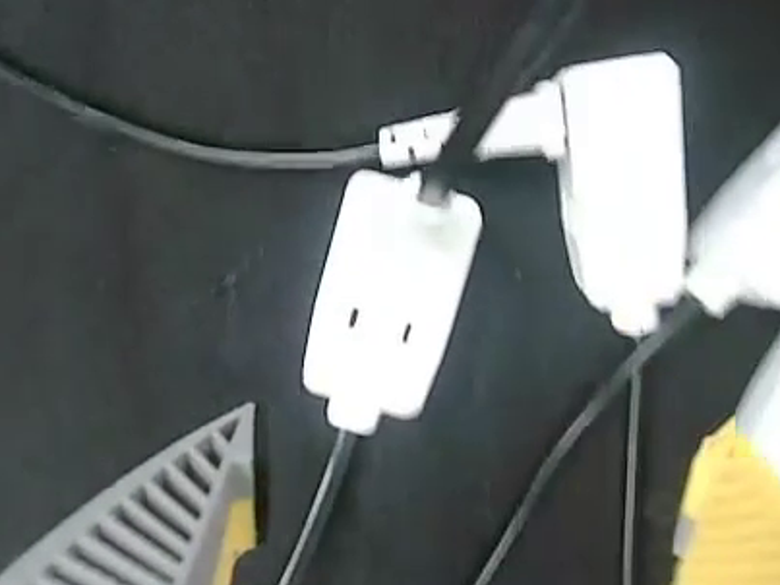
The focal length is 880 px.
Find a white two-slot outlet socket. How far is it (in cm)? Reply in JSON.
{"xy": [382, 305], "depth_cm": 18.3}
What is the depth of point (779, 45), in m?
0.187
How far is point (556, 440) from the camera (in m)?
0.204
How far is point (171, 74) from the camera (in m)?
0.198
